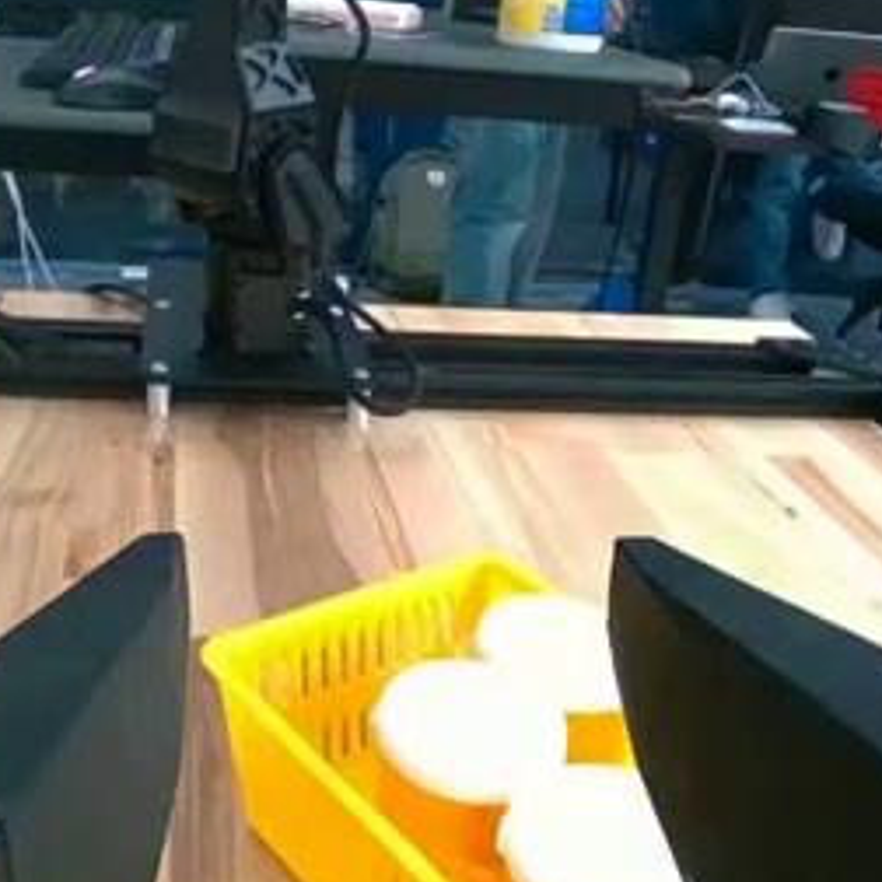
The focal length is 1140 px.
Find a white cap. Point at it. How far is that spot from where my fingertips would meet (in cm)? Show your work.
Where the fingertips would meet: pixel (418, 574), depth ≈ 10.9 cm
White cap: pixel (470, 729), depth ≈ 27.0 cm
Forward = object depth − fingertip depth = 27.0 − 10.9 = 16.1 cm
Right of the fingertips ≈ 2.8 cm
Down from the fingertips ≈ 6.4 cm
Distance = √(forward² + right² + down²) = √(16.1² + 2.8² + 6.4²) = 17.6 cm
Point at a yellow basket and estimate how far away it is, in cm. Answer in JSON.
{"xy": [306, 666], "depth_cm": 32.3}
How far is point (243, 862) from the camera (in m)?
0.312
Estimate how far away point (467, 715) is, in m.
0.275
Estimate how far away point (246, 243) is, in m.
0.598
